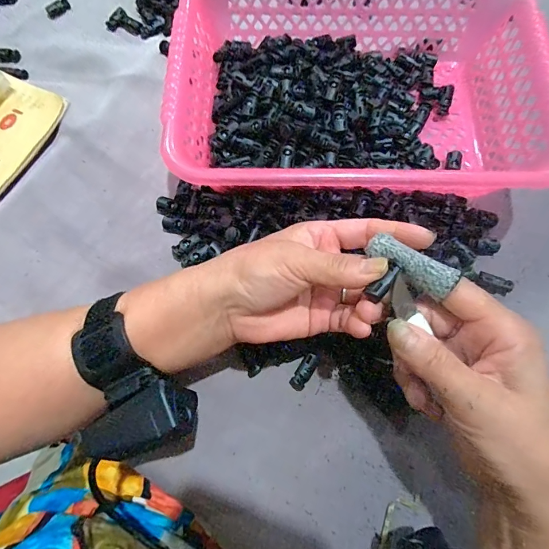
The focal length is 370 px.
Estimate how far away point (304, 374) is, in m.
0.28
